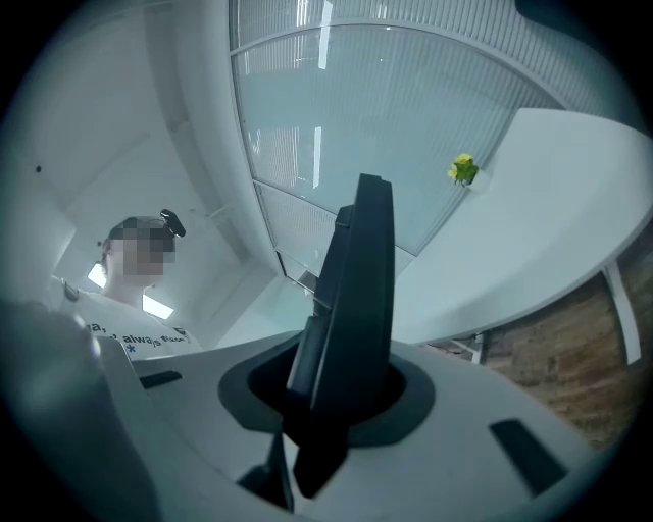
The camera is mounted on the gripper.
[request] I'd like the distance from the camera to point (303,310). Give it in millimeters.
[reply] 2489
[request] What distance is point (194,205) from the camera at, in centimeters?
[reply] 173.4
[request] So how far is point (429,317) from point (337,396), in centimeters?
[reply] 52.6
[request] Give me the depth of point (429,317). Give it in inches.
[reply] 17.0
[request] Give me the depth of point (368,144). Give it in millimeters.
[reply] 579
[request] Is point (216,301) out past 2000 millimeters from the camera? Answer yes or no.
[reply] yes
